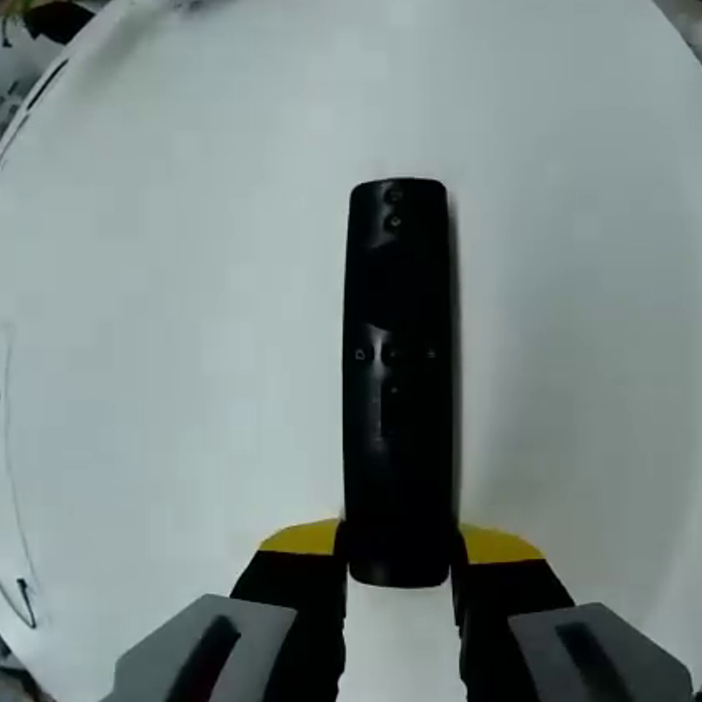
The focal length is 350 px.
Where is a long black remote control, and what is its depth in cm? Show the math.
Position in the image: (400, 526)
Edges: (344, 383), (452, 381)
Apparent size = √((452 − 344)² + (383 − 381)²) = 108 px
True size ≈ 3.5 cm
Distance = focal length × true size ÷ apparent size = 350 × 3.5 ÷ 108 = 11.3 cm
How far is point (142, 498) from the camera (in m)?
0.133
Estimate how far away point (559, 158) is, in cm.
14.2
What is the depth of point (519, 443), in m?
0.129
